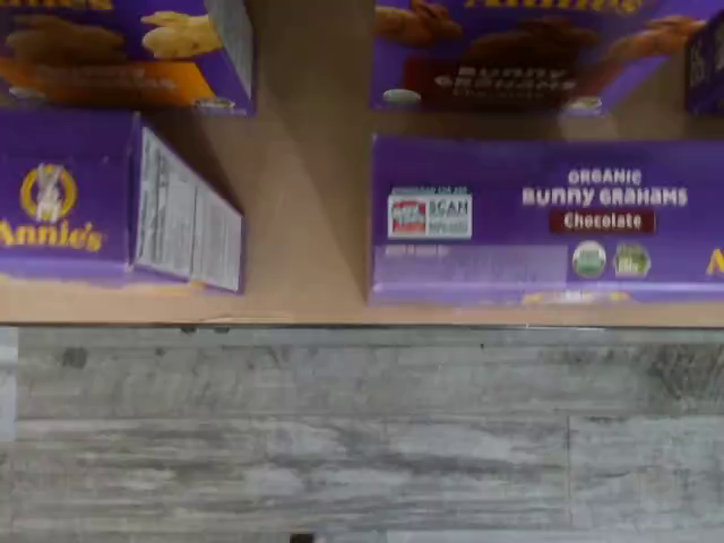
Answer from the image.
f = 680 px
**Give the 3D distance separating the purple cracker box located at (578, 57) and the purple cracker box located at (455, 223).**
0.160 metres

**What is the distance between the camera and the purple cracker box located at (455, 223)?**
0.199 metres

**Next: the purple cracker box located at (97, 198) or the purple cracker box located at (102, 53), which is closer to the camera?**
the purple cracker box located at (97, 198)

